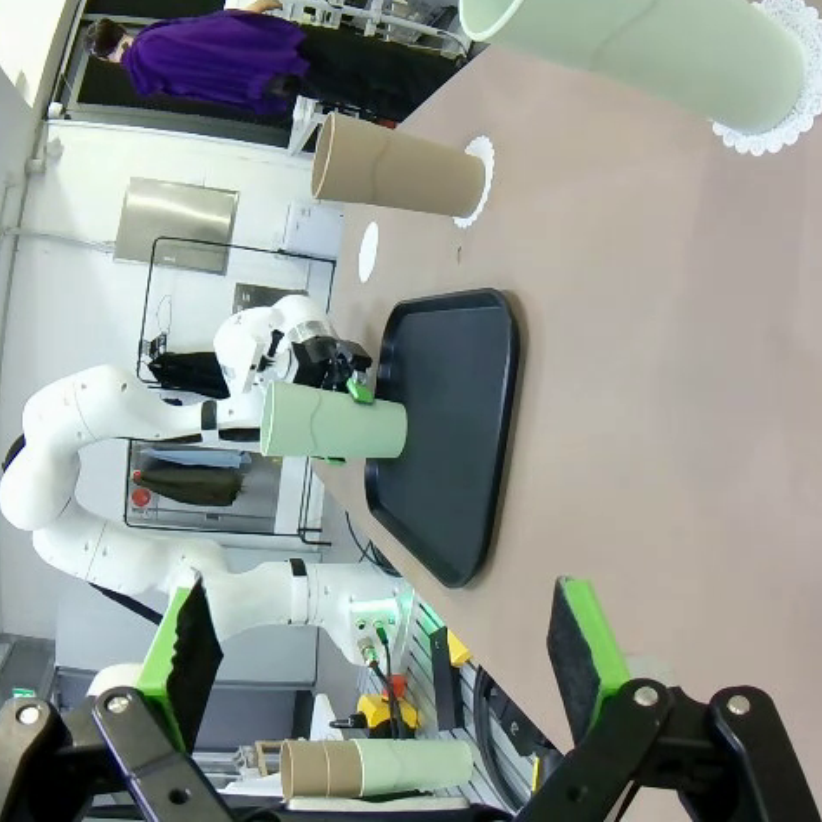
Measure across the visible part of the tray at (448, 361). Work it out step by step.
Physical size ≈ 26.3 cm
Edges: (423, 564), (457, 294)
Size in the image = √((457 − 423)² + (564 − 294)²) = 272 px
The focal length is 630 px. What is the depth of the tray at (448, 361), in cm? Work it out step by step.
Distance = focal length × physical size / size in the image = 630 × 26.3 / 272 = 60.9 cm
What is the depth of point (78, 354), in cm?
391.6
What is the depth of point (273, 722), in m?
4.58
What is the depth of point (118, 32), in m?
2.00
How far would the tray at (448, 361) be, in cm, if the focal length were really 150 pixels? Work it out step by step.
Distance = focal length × physical size / size in the image = 150 × 26.3 / 272 = 14.5 cm
